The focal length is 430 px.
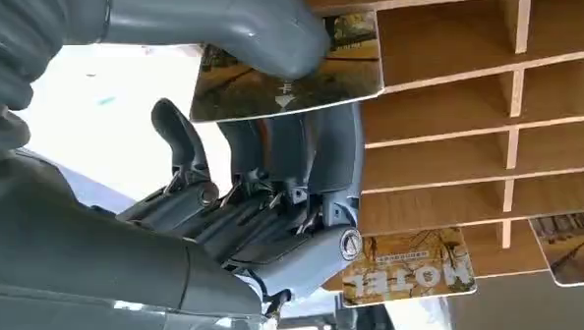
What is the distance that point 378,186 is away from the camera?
18.4cm

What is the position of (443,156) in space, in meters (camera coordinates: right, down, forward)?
(0.066, -0.004, 0.180)

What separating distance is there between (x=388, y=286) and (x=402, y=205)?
4.0 centimetres

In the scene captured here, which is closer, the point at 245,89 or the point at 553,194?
the point at 245,89

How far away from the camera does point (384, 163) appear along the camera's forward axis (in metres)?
0.187

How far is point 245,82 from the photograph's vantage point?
127 millimetres

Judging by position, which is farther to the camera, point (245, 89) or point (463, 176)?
point (463, 176)

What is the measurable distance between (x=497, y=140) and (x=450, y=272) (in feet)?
0.194

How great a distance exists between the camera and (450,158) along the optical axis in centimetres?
17.9

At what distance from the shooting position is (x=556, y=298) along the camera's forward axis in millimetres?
279

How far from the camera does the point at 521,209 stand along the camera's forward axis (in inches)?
7.16

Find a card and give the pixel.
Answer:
(338, 84)

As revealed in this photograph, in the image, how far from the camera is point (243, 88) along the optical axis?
0.412 feet

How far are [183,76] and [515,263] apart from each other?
208 mm

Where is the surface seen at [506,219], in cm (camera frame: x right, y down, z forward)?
(9.6, 2.5, 18.4)

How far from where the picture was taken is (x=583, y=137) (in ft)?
0.531

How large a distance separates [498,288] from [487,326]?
0.029 m
